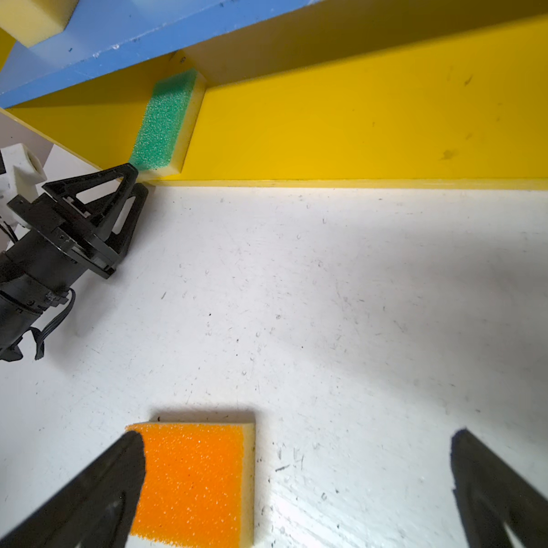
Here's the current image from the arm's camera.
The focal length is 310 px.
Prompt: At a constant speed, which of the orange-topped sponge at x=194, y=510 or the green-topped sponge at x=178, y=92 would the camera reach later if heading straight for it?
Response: the green-topped sponge

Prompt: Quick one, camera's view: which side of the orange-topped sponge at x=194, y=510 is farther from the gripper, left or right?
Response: left

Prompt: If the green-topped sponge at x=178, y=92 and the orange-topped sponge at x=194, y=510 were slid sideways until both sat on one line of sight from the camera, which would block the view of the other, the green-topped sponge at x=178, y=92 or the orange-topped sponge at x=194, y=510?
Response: the orange-topped sponge

